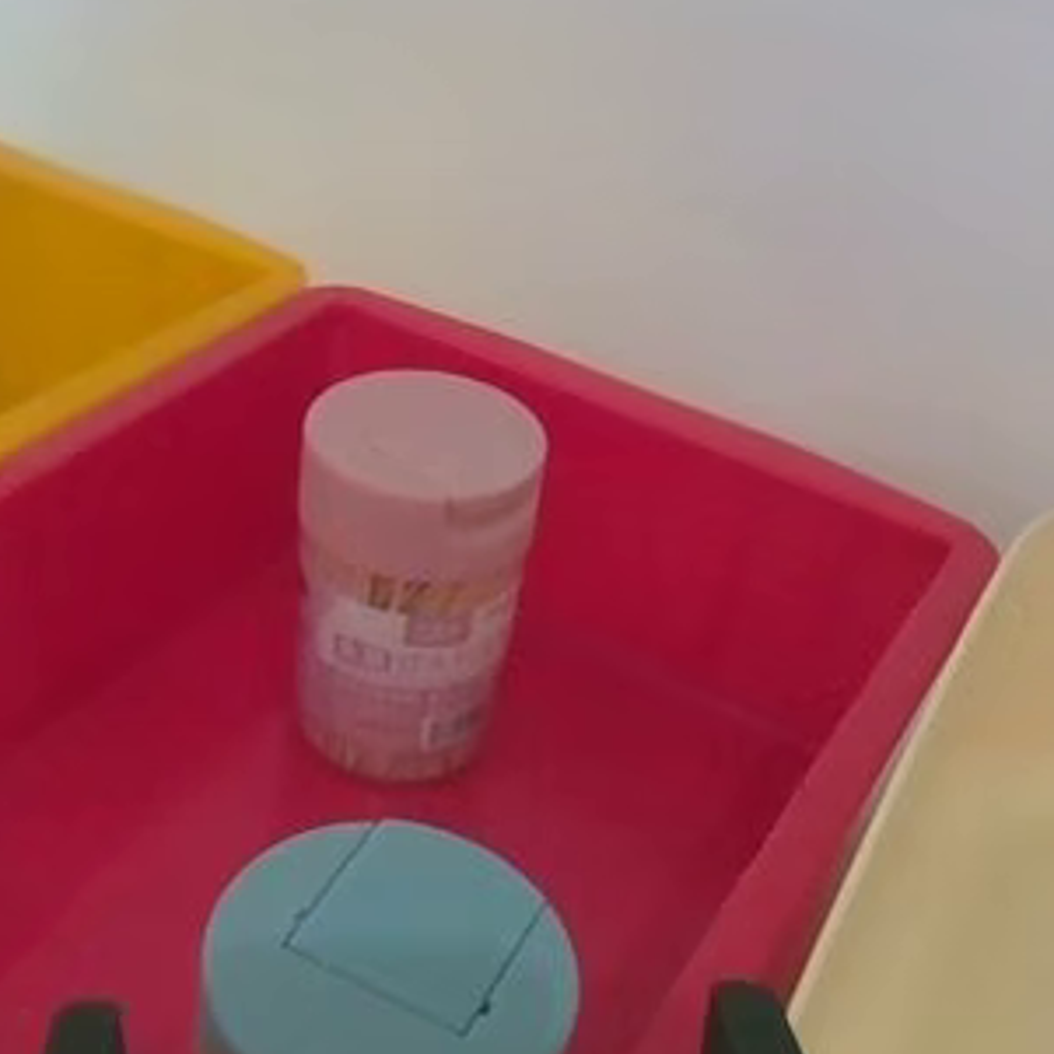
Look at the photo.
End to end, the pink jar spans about 8.8 cm.
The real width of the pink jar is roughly 4.4 cm.
